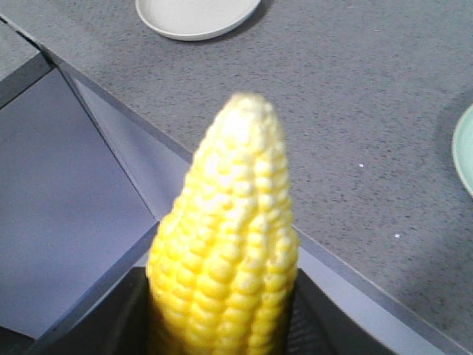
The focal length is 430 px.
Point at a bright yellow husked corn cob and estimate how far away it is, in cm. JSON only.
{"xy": [223, 261], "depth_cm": 9.8}
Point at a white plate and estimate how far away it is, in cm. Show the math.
Pixel: (190, 21)
Endpoints: (143, 20), (243, 20)
Apparent size = 243 − 143 = 100 px
Actual size ≈ 15.1 cm
Distance from the camera = focal length × actual size / apparent size = 430 × 15.1 / 100 = 64.9 cm
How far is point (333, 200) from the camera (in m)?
0.461
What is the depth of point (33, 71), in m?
0.671
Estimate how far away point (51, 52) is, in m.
0.668
